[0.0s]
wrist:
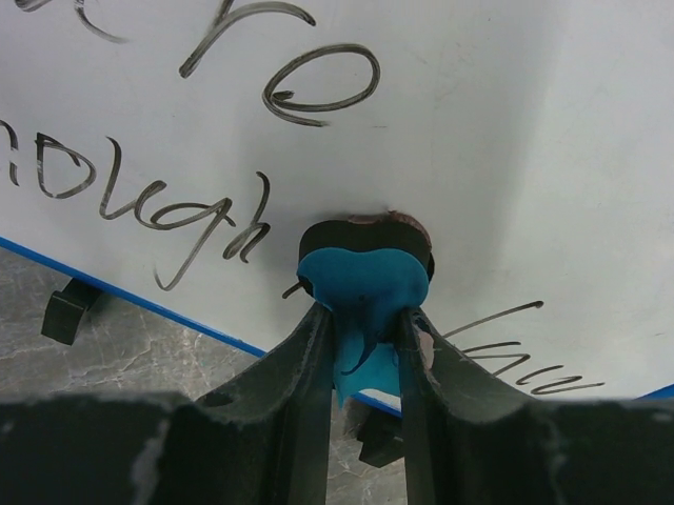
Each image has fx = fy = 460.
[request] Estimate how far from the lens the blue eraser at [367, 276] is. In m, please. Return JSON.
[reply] {"value_m": 0.124}
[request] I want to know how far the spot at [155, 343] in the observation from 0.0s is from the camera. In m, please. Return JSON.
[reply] {"value_m": 0.225}
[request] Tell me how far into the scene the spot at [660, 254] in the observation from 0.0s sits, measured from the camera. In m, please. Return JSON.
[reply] {"value_m": 0.121}
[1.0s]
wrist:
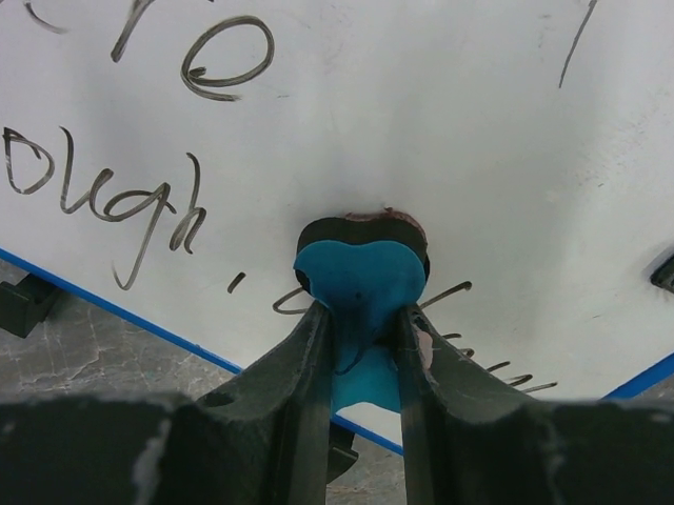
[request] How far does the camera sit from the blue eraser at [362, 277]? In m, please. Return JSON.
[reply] {"value_m": 0.125}
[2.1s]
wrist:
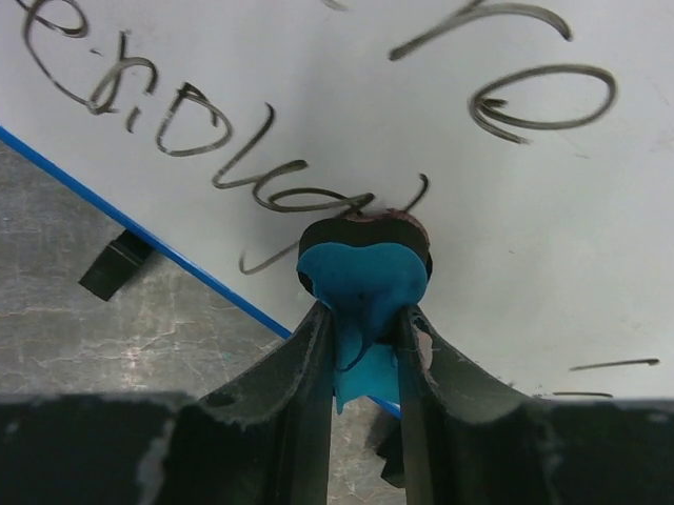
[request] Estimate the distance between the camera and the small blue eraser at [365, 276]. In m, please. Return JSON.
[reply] {"value_m": 0.125}
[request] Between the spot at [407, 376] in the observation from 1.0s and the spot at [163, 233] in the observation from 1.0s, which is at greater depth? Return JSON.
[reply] {"value": "spot at [163, 233] in the observation from 1.0s"}
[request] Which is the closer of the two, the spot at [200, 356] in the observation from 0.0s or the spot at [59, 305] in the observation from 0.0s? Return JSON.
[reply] {"value": "spot at [59, 305] in the observation from 0.0s"}
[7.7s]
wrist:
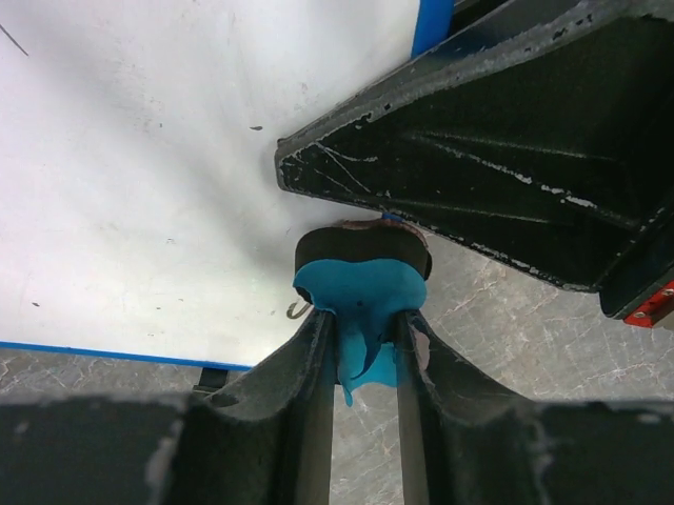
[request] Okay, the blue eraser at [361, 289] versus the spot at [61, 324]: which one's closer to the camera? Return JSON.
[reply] {"value": "blue eraser at [361, 289]"}
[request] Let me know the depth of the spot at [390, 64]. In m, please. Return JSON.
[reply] {"value_m": 0.095}
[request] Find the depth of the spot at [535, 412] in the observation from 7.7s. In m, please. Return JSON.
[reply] {"value_m": 0.035}
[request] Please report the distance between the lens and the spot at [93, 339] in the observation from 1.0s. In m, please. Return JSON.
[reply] {"value_m": 0.231}
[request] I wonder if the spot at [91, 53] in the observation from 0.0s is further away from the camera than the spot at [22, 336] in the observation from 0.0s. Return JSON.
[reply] {"value": false}
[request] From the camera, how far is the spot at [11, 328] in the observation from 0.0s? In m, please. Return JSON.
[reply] {"value_m": 0.216}
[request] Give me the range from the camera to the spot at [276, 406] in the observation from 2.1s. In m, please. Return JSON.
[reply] {"value_m": 0.071}
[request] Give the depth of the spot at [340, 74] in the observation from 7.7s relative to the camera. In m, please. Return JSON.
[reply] {"value_m": 0.098}
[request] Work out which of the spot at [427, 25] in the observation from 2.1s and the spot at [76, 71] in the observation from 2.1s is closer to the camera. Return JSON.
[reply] {"value": "spot at [427, 25] in the observation from 2.1s"}
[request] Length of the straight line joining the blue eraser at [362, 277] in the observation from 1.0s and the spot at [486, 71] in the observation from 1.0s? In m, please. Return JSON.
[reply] {"value_m": 0.060}
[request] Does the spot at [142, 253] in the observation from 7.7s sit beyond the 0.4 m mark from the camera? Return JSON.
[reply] {"value": false}
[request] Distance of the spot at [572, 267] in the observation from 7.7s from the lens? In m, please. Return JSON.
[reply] {"value_m": 0.101}
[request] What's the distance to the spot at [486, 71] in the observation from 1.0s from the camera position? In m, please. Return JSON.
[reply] {"value_m": 0.105}
